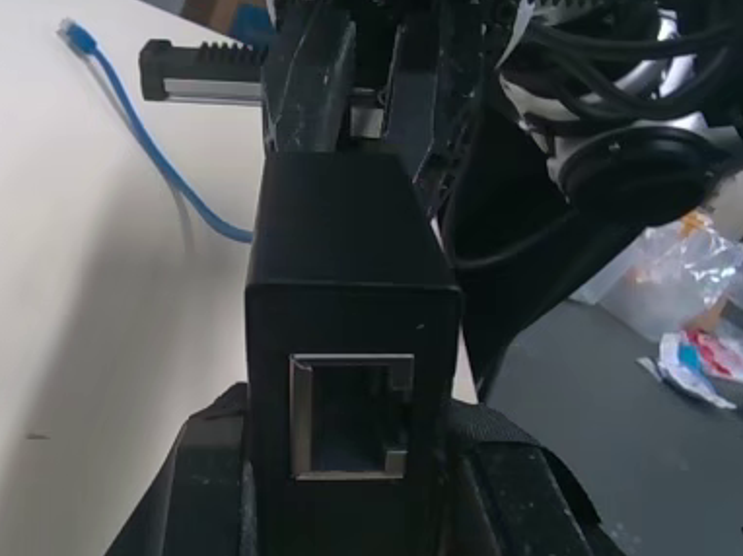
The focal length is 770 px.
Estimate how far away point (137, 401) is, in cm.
25.3
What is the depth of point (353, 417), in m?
0.076
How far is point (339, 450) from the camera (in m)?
0.077
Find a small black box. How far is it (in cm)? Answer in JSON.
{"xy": [345, 405], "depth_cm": 7.6}
